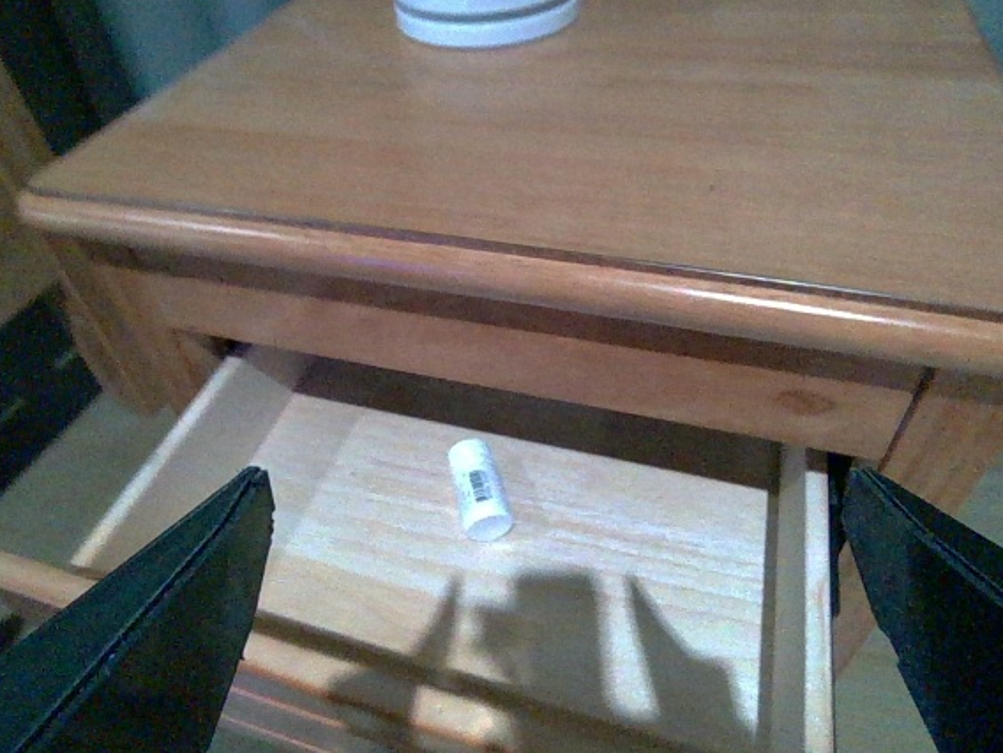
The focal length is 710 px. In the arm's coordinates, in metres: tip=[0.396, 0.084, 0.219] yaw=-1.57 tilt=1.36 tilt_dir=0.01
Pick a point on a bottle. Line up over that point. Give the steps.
Bottle: at (481, 486)
Going straight down, the gripper lands at: (542, 692)
Error right in the image ≈ -0.025 m
Error up in the image ≈ 0.187 m
Image right, in the arm's axes = (cos(yaw), sin(yaw)) = (cos(-1.57), sin(-1.57)) = (0.001, -1.000)
Image up, in the arm's axes = (-sin(yaw), cos(yaw)) = (1.000, 0.001)
Move = error right · image right + error up · image up = -0.025 · (0.001, -1.000) + 0.187 · (1.000, 0.001) = (0.187, 0.025) m
Target = tip + move = (0.396, 0.084) + (0.187, 0.025) = (0.583, 0.109) m
Length of the move = √(0.187² + 0.025²) = 0.189 m
Lined up before moving (within 0.02 m)? 0.189 ≥ 0.02, so no
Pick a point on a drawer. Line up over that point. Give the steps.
Drawer: at (673, 541)
Going straight down, the gripper lands at: (542, 692)
Error right in the image ≈ 0.086 m
Error up in the image ≈ 0.163 m
Image right, in the arm's axes = (cos(yaw), sin(yaw)) = (cos(-1.57), sin(-1.57)) = (0.001, -1.000)
Image up, in the arm's axes = (-sin(yaw), cos(yaw)) = (1.000, 0.001)
Move = error right · image right + error up · image up = 0.086 · (0.001, -1.000) + 0.163 · (1.000, 0.001) = (0.163, -0.086) m
Target = tip + move = (0.396, 0.084) + (0.163, -0.086) = (0.559, -0.002) m
Length of the move = √(0.163² + (-0.086)²) = 0.184 m
Lined up before moving (within 0.02 m)? 0.184 ≥ 0.02, so no
